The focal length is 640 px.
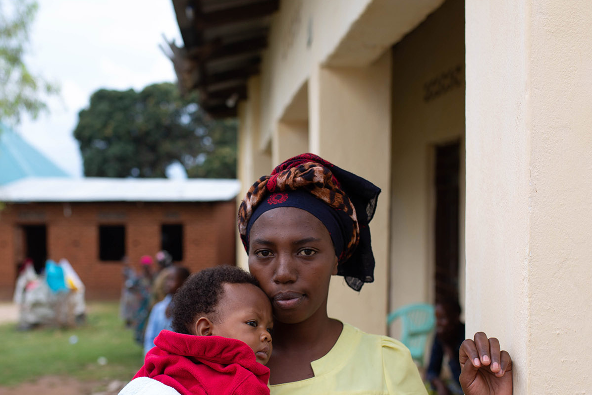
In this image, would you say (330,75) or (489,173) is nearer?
(489,173)

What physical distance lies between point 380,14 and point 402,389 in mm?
1642

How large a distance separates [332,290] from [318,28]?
150 centimetres

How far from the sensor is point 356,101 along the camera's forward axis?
3.47 metres

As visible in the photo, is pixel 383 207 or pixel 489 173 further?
pixel 383 207

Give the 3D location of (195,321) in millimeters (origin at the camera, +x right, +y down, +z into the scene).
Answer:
(-244, 303, 1528)

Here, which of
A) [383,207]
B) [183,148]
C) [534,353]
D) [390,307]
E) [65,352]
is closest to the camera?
[534,353]

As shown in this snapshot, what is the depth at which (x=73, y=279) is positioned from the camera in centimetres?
1282

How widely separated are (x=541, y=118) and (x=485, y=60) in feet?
1.01

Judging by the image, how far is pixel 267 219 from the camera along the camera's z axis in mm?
1562

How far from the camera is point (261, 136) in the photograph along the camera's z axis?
8342mm

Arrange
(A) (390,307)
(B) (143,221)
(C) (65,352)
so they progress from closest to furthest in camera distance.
(A) (390,307) → (C) (65,352) → (B) (143,221)

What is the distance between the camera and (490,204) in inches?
58.3

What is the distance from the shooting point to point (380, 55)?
338 centimetres

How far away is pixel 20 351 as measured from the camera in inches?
413

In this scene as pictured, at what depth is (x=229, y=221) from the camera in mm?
17778

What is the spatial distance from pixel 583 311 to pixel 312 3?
120 inches

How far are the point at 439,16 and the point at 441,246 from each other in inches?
77.0

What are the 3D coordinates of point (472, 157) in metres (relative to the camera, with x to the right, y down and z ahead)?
(0.44, -0.10, 1.61)

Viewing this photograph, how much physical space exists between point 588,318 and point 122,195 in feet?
55.1

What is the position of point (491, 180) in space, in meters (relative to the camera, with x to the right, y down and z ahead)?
(0.45, -0.04, 1.48)

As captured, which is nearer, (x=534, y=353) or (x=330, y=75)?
(x=534, y=353)

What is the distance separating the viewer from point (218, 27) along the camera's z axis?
6.09 metres
